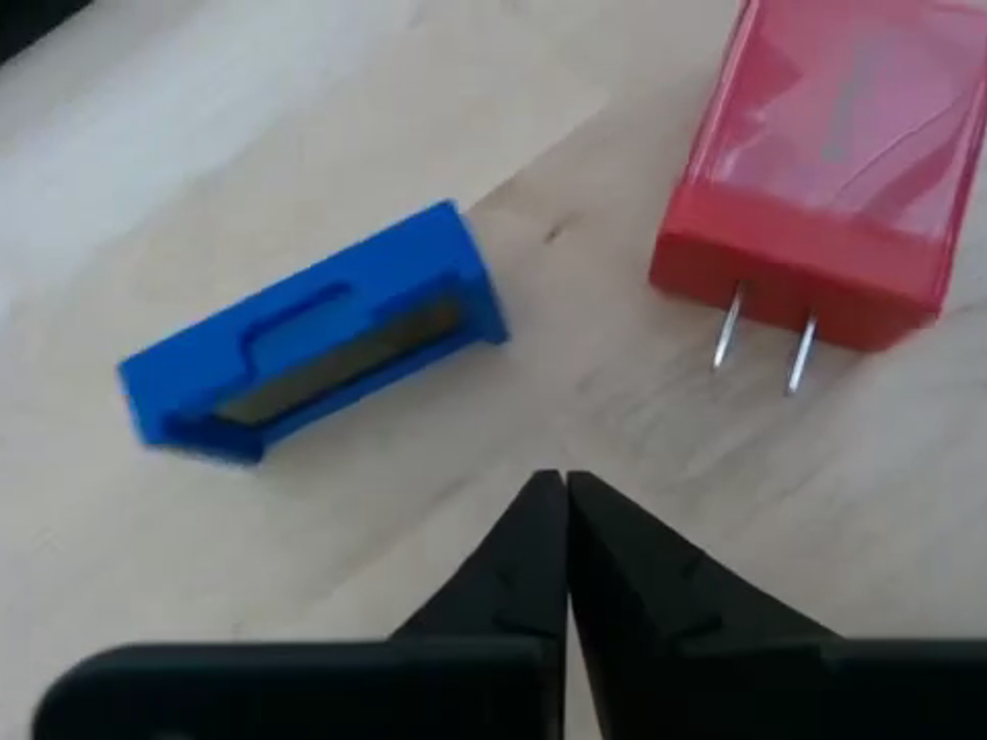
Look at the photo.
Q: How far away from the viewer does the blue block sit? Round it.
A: In this image, the depth of the blue block is roughly 4 in.
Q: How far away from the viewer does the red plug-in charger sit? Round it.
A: In this image, the depth of the red plug-in charger is roughly 4 in.
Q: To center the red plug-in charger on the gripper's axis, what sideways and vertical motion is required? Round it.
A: Depth aside, aligning with the red plug-in charger needs a move of 2 in to the right and 2 in up.
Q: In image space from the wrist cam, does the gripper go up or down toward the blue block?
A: In the camera picture, the vertical way to aim at the blue block is up.
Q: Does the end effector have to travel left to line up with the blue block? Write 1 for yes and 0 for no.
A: 1
